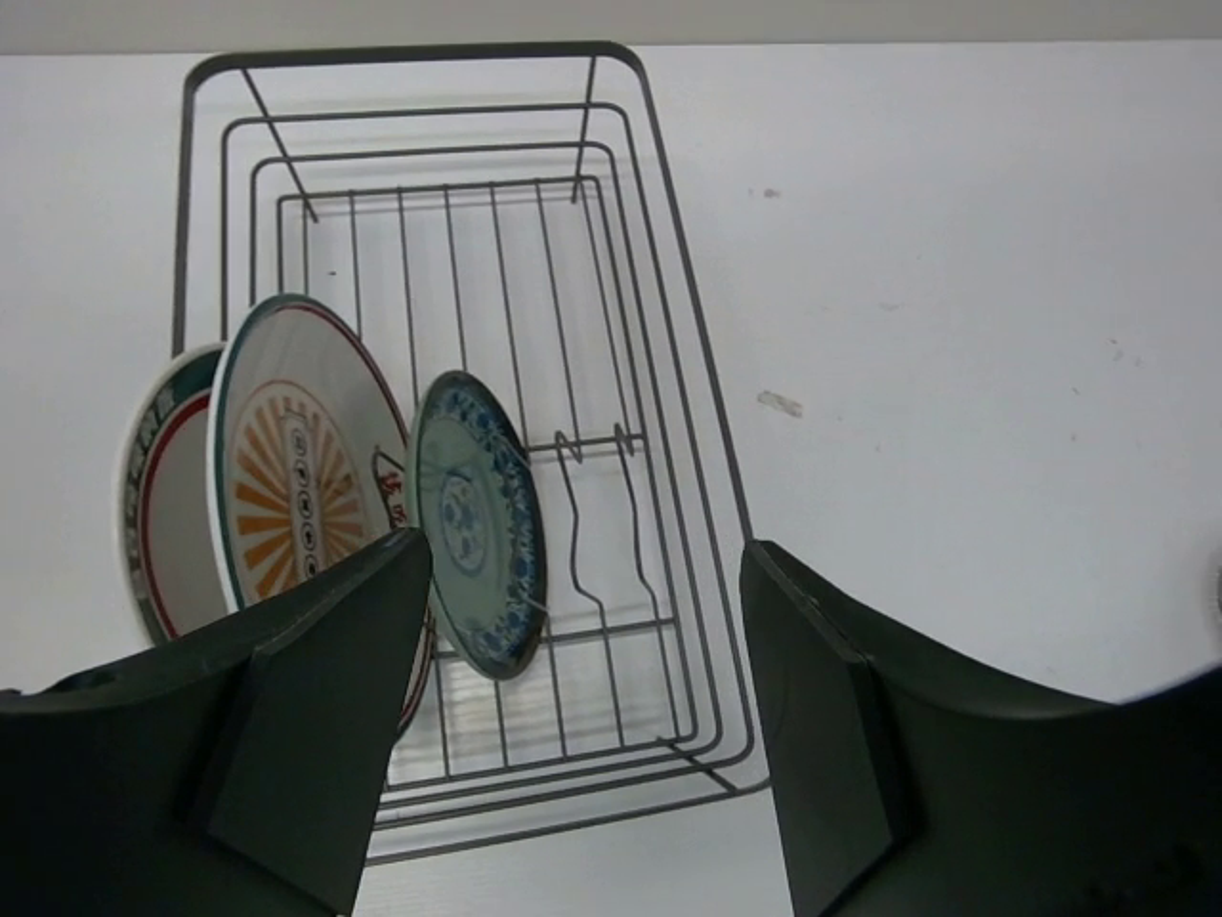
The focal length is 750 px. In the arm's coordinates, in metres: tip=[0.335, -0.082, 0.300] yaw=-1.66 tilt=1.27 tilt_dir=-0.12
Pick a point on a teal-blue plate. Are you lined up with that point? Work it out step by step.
Teal-blue plate: pixel (472, 497)
Spot straight below the gripper: (540, 686)
Error right in the image ≈ -0.040 m
Error up in the image ≈ 0.087 m
Image right, in the arm's axes = (cos(yaw), sin(yaw)) = (cos(-1.66), sin(-1.66)) = (-0.089, -0.996)
Image up, in the arm's axes = (-sin(yaw), cos(yaw)) = (0.996, -0.089)
Move = error right · image right + error up · image up = -0.040 · (-0.089, -0.996) + 0.087 · (0.996, -0.089) = (0.090, 0.032) m
Goal = tip + move = (0.335, -0.082) + (0.090, 0.032) = (0.425, -0.050) m
Length of the move = √(0.090² + 0.032²) = 0.096 m
Lined up (within 0.02 m)? 0.096 ≥ 0.02, so no
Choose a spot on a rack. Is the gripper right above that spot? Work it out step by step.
Rack: pixel (472, 199)
Spot straight below the gripper: (540, 686)
Error right in the image ≈ -0.062 m
Error up in the image ≈ 0.320 m
Image right, in the arm's axes = (cos(yaw), sin(yaw)) = (cos(-1.66), sin(-1.66)) = (-0.089, -0.996)
Image up, in the arm's axes = (-sin(yaw), cos(yaw)) = (0.996, -0.089)
Move = error right · image right + error up · image up = -0.062 · (-0.089, -0.996) + 0.320 · (0.996, -0.089) = (0.324, 0.033) m
Goal = tip + move = (0.335, -0.082) + (0.324, 0.033) = (0.659, -0.049) m
Length of the move = √(0.324² + 0.033²) = 0.326 m
Lined up (within 0.02 m)? 0.326 ≥ 0.02, so no
